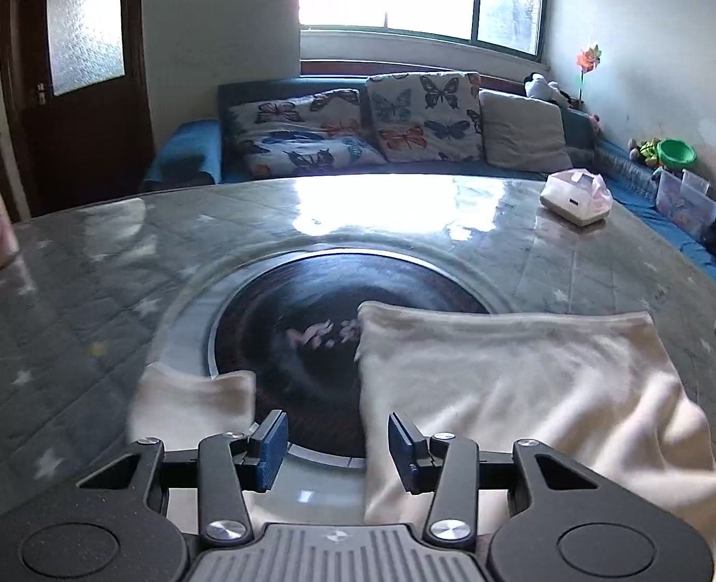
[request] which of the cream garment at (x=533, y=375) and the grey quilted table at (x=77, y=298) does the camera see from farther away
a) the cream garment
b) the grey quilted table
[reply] b)
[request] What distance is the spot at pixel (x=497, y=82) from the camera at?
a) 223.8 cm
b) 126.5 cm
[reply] a)
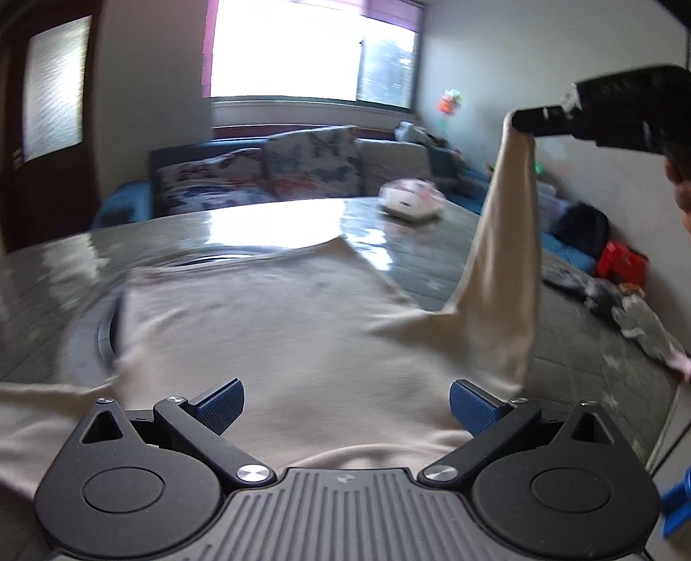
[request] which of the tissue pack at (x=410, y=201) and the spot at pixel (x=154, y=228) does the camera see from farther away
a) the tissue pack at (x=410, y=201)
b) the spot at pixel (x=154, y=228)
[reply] a)
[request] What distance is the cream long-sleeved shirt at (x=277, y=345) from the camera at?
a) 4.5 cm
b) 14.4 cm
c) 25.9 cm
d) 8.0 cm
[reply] c)
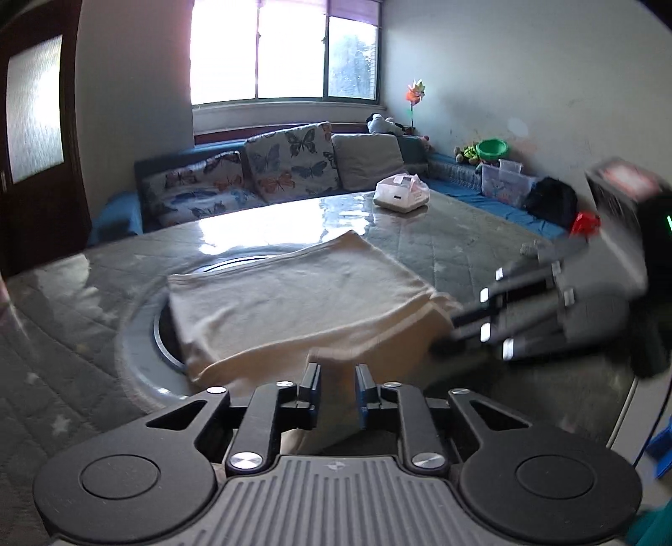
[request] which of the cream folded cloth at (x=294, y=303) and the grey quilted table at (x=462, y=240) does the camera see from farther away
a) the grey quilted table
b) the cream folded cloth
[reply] a)
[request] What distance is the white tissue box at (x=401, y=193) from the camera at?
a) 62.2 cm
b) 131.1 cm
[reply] a)
